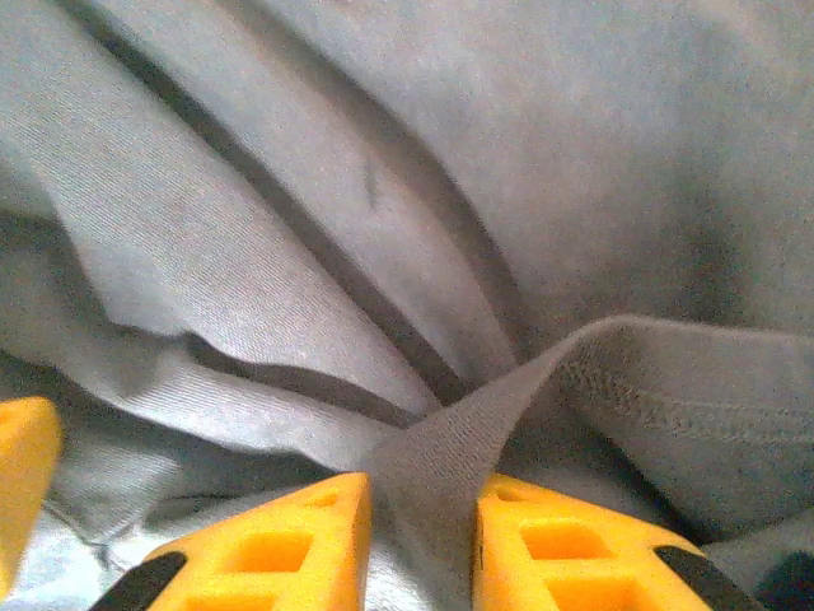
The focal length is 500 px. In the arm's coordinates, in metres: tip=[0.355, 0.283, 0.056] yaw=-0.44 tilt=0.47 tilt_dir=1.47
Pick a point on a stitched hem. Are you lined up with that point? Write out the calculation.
Stitched hem: at (674, 407)
Spot straight below the gripper: (417, 494)
Error right in the image ≈ 0.050 m
Error up in the image ≈ 0.014 m
Image right, in the arm's axes = (cos(yaw), sin(yaw)) = (cos(-0.44), sin(-0.44)) = (0.905, -0.426)
Image up, in the arm's axes = (-sin(yaw), cos(yaw)) = (0.426, 0.905)
Move = error right * image right + error up * image up = 0.050 * (0.905, -0.426) + 0.014 * (0.426, 0.905) = (0.051, -0.009) m
Goal = tip + move = (0.355, 0.283) + (0.051, -0.009) = (0.406, 0.274) m
Distance to move = sqrt(0.051^2 + (-0.009)^2) = 0.052 m
Lined up (within 0.02 m)? 0.052 >= 0.02, so no
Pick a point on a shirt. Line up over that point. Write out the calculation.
Shirt: at (483, 421)
Spot straight below the gripper: (417, 494)
Error right in the image ≈ 0.014 m
Error up in the image ≈ 0.015 m
Image right, in the arm's axes = (cos(yaw), sin(yaw)) = (cos(-0.44), sin(-0.44)) = (0.905, -0.426)
Image up, in the arm's axes = (-sin(yaw), cos(yaw)) = (0.426, 0.905)
Move = error right * image right + error up * image up = 0.014 * (0.905, -0.426) + 0.015 * (0.426, 0.905) = (0.019, 0.008) m
Goal = tip + move = (0.355, 0.283) + (0.019, 0.008) = (0.374, 0.291) m
Distance to move = sqrt(0.019^2 + 0.008^2) = 0.021 m
Lined up before moving (within 0.02 m)? 0.021 >= 0.02, so no
